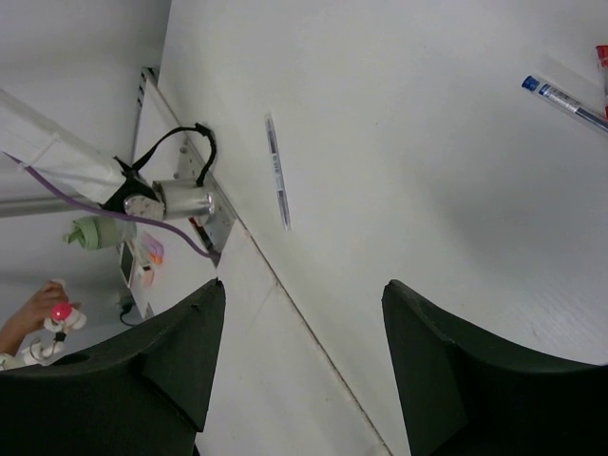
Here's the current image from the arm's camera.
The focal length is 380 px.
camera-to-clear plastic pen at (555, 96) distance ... 0.235 m
